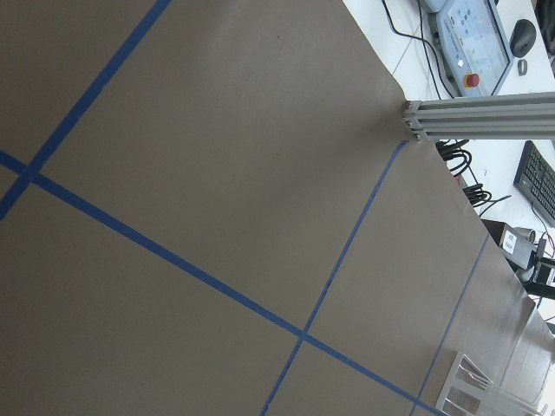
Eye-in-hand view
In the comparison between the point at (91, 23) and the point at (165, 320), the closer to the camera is the point at (91, 23).
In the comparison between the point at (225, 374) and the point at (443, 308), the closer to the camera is the point at (225, 374).
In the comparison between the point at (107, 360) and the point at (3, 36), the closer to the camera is the point at (3, 36).
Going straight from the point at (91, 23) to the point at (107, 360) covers 31.9cm.
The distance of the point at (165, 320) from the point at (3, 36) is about 29.9cm.
